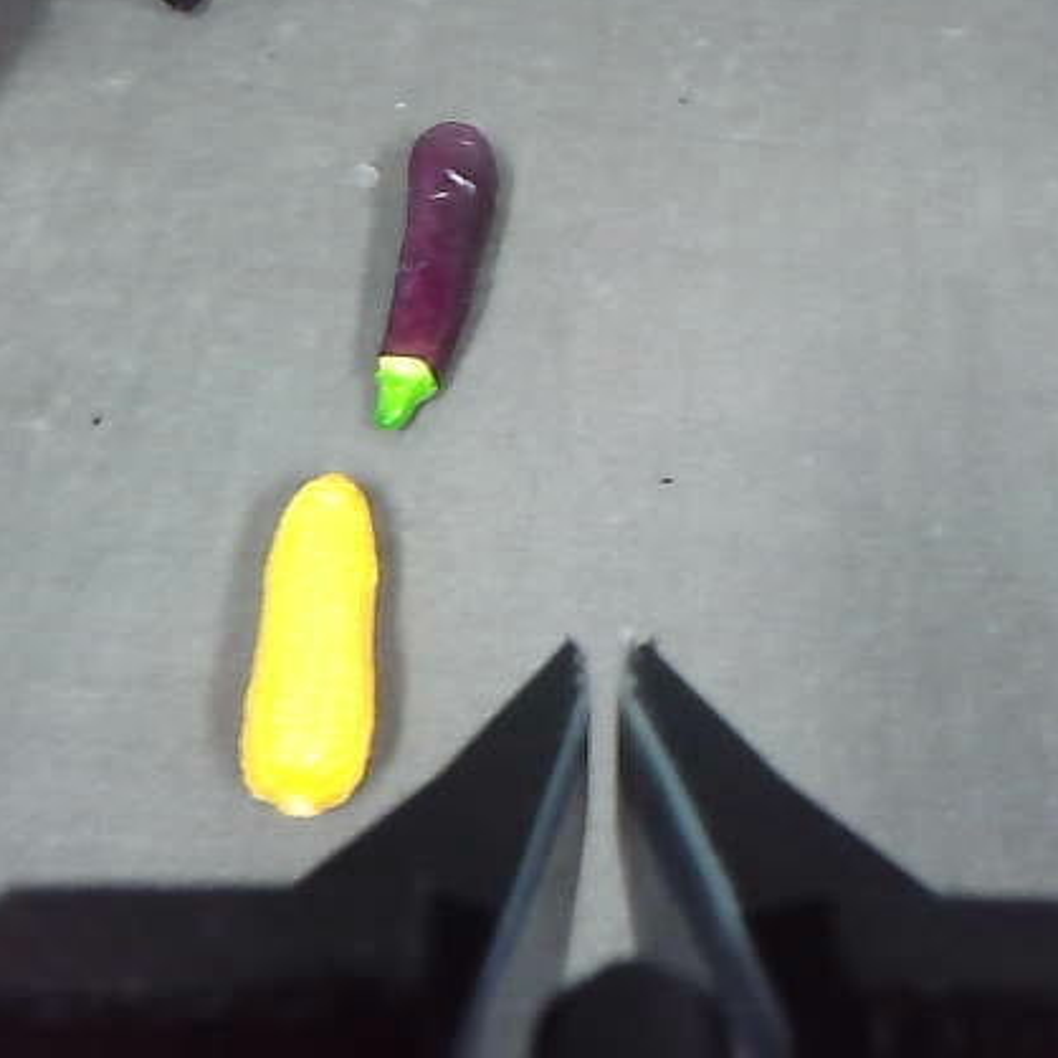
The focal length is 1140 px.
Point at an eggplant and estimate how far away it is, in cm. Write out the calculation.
Pixel: (449, 170)
Endpoints: (399, 271), (474, 282)
Size in pixels = √((474 - 399)² + (282 - 271)²) = 76 px
Actual size ≈ 3.4 cm
Distance = focal length · actual size / size in pixels = 1140 · 3.4 / 76 = 51.0 cm
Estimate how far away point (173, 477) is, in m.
0.48
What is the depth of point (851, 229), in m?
0.60
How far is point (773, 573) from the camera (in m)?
0.49
